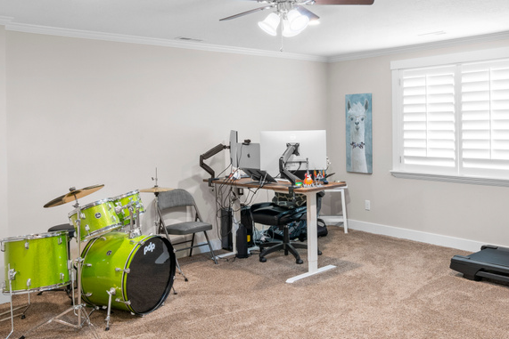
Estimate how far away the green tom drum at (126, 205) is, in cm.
374.0
